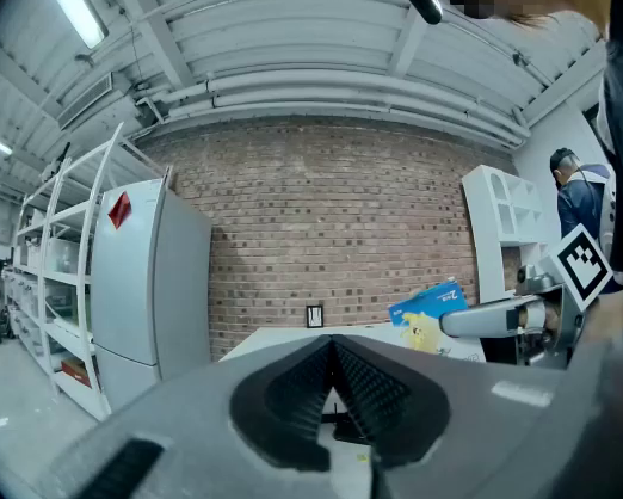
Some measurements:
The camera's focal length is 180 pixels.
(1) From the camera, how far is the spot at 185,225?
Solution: About 91.8 centimetres.
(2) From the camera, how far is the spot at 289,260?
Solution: About 124.0 centimetres.
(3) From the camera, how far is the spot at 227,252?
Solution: About 125.4 centimetres.
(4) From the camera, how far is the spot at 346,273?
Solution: About 122.0 centimetres.
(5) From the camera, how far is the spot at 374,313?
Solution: About 117.4 centimetres.
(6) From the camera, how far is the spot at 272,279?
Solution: About 122.1 centimetres.
